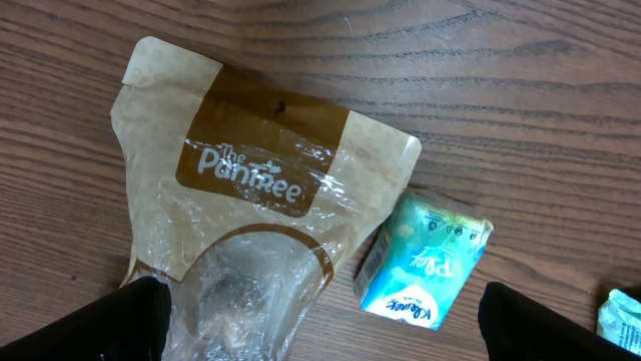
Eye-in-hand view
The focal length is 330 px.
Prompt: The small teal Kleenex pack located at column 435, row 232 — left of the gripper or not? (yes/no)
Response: no

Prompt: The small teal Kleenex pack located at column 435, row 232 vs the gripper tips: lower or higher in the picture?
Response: higher

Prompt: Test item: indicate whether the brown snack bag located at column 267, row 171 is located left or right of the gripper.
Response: left

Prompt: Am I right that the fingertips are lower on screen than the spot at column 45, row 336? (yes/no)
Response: no

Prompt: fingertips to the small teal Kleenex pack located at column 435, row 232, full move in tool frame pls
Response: right 60 mm / down 27 mm / forward 71 mm

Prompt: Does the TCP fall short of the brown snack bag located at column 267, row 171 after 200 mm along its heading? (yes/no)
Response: no

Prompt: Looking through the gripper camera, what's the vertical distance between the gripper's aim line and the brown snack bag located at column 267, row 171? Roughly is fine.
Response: up 4 mm

